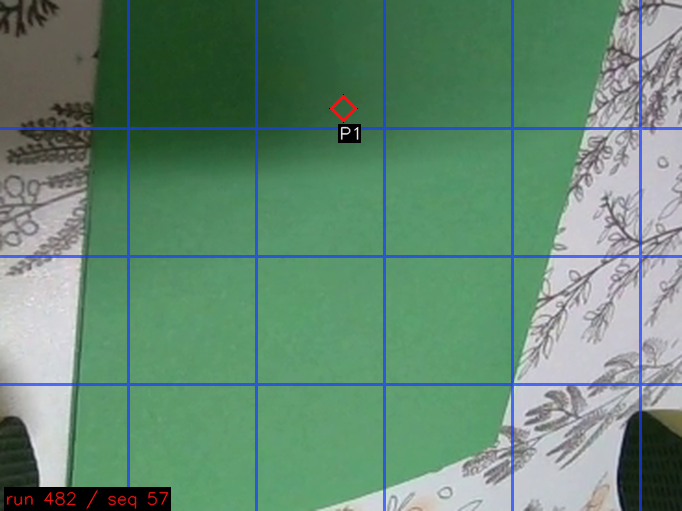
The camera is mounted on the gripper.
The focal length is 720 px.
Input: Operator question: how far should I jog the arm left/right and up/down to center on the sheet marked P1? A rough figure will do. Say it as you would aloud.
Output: right by zero centimetres, up by three centimetres
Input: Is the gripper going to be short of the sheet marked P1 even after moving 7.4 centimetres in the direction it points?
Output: no
